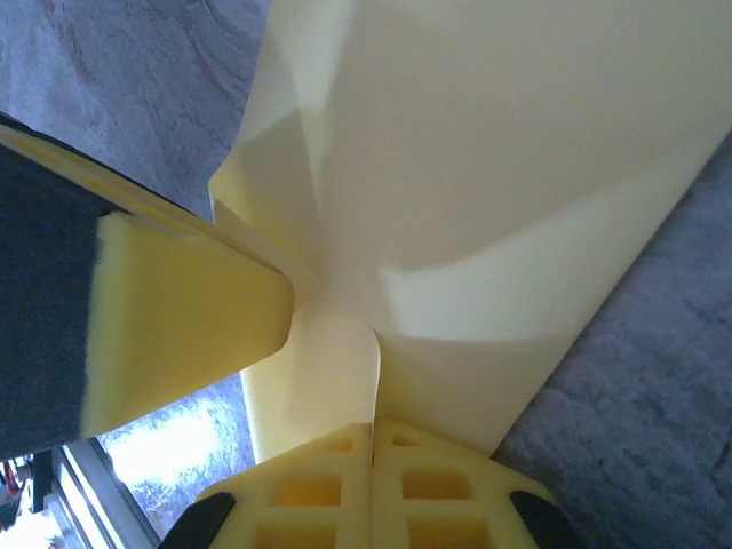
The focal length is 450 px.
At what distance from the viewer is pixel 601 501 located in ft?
0.223

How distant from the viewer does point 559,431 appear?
0.233 feet

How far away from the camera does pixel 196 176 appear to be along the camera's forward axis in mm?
134

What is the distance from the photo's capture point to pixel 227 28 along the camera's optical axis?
0.116 m

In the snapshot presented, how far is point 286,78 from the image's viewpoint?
10.4cm

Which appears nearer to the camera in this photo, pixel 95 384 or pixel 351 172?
pixel 95 384

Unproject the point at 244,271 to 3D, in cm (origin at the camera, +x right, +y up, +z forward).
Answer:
(-2.3, 0.1, 8.2)

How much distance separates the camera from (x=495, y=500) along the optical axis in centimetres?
6.1

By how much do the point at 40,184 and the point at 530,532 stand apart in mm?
79

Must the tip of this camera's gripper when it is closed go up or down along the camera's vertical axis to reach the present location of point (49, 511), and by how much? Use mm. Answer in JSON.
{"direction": "down", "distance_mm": 120}

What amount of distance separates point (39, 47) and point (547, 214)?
25.6cm

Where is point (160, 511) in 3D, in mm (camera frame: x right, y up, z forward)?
(-83, -95, 178)

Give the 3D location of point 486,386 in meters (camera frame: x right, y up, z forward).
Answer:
(0.021, -0.019, 0.078)

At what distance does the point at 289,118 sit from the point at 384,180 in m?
0.032

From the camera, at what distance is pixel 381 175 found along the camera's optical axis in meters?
0.089

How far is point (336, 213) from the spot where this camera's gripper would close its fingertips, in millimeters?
50

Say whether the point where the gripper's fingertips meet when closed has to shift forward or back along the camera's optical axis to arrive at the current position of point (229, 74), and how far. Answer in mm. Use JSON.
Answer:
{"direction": "forward", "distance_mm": 24}

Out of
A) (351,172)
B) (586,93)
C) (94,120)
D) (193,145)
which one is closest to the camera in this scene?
(586,93)

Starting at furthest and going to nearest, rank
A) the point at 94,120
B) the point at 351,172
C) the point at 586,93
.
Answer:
the point at 94,120 → the point at 351,172 → the point at 586,93

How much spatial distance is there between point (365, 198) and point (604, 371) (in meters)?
0.053

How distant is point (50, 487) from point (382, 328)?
1.049 feet

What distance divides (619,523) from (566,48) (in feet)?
0.233

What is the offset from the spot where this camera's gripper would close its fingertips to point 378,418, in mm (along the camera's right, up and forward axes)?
(1, 5, 1)

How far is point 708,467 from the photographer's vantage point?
0.059m

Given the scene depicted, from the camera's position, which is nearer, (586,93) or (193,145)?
(586,93)

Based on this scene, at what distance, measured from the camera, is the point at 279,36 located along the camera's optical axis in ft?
0.340

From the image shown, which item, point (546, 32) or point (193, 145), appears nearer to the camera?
point (546, 32)
